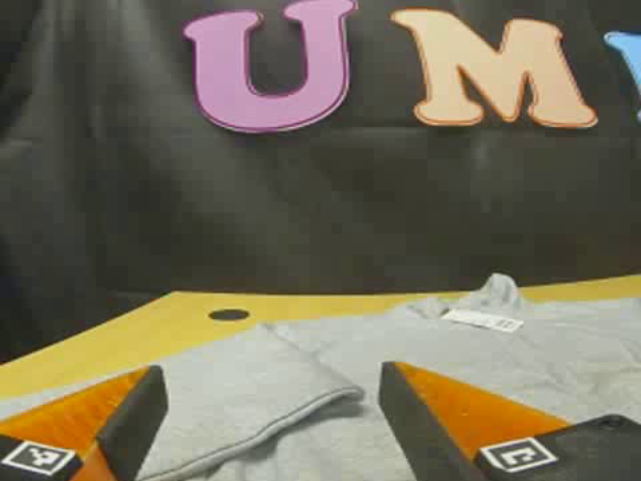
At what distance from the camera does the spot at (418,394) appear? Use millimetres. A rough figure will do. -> roughly 119 mm
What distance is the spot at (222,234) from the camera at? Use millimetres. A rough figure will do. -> roughly 726 mm
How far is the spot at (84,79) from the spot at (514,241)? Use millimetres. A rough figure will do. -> roughly 858 mm
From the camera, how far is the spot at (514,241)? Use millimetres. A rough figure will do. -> roughly 661 mm
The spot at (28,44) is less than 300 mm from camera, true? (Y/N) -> N
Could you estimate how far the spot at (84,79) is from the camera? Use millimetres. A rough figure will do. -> roughly 682 mm
